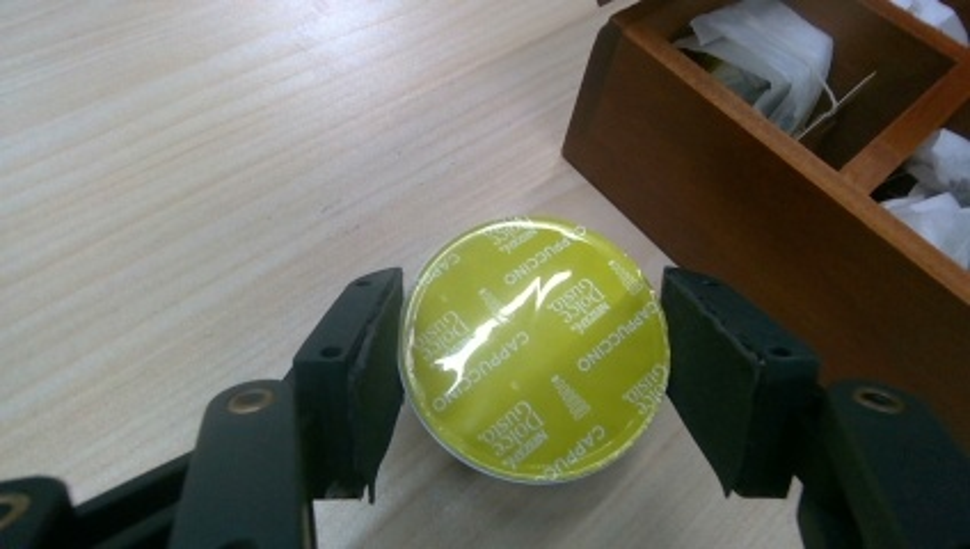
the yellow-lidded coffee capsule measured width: 4 centimeters
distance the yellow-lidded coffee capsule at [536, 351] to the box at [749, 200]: 7 centimeters
